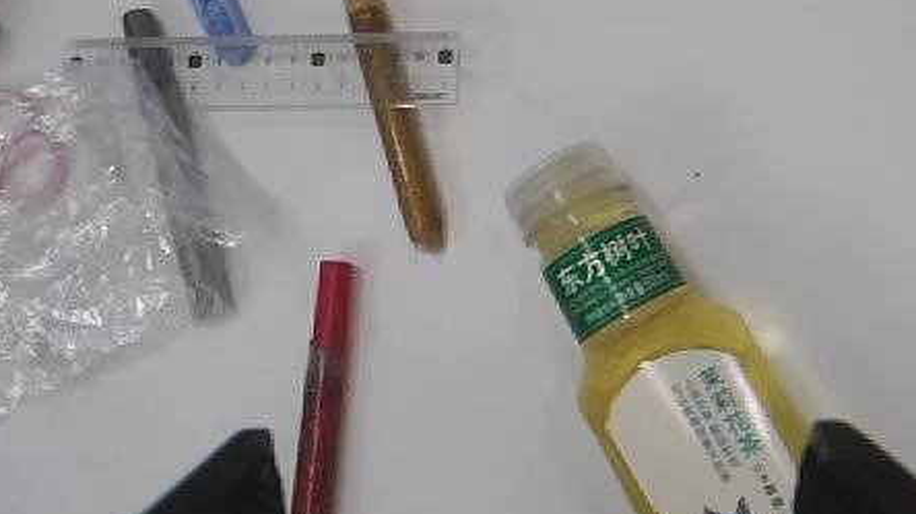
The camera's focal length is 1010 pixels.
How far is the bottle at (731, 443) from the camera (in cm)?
30.0
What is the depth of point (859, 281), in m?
0.35
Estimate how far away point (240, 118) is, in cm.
40.5
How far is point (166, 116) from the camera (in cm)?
41.0
